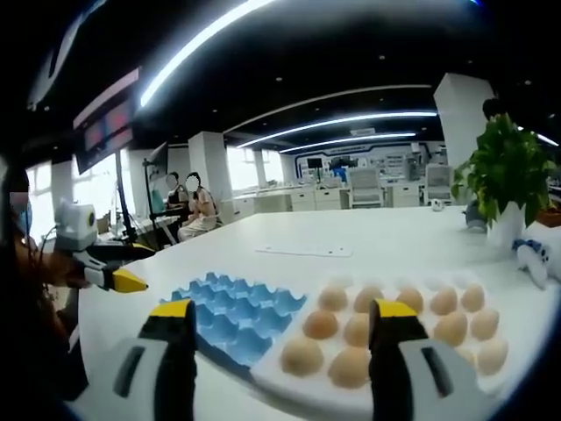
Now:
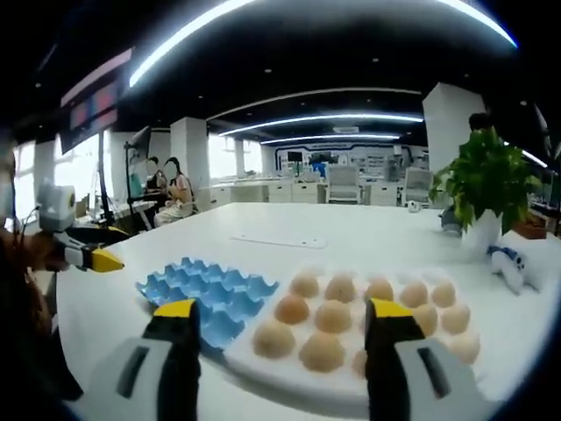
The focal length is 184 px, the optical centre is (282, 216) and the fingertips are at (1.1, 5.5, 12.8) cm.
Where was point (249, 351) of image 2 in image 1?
[276, 368]
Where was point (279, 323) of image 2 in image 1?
[307, 339]
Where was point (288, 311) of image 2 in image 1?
[317, 326]
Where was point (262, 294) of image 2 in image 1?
[290, 308]
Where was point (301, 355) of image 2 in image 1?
[329, 372]
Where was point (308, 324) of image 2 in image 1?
[337, 339]
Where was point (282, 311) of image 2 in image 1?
[311, 327]
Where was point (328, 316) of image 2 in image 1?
[357, 329]
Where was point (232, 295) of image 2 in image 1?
[259, 310]
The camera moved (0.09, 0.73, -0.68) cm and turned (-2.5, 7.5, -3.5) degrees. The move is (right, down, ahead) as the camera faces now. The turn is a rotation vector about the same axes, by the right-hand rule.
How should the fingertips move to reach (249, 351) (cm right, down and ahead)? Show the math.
Same point in image 1: (276, 368)
Lens distortion: too large to triangulate
Estimated depth ≈ 14.3 cm
Right of the camera ≈ -3.3 cm
Down from the camera ≈ 13.2 cm
From the fingertips = (right, down, depth) - fingertips = (-3.3, 13.2, 14.3) - (1.1, 5.5, 12.8) = (-4.4, 7.7, 1.5) cm
Would closing now pinch that exact spot? no
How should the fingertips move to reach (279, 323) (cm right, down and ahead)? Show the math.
Same point in image 1: (307, 339)
Lens distortion: too large to triangulate
Estimated depth ≈ 18.1 cm
Right of the camera ≈ -0.4 cm
Down from the camera ≈ 11.9 cm
From the fingertips = (right, down, depth) - fingertips = (-0.4, 11.9, 18.1) - (1.1, 5.5, 12.8) = (-1.5, 6.4, 5.3) cm
Would closing now pinch that exact spot? no
